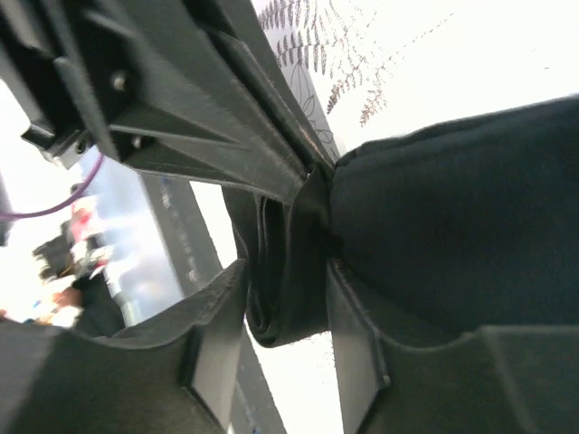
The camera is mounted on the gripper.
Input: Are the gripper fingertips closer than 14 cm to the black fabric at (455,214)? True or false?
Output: True.
